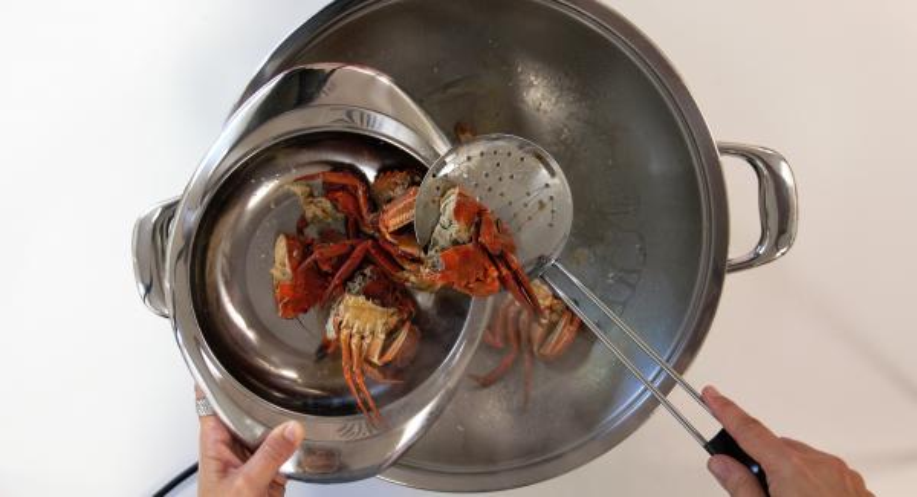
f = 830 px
Operator: What is the maximum extent of the skimmer head at [505, 193]? No need to be exact.
Robot: 11 centimeters
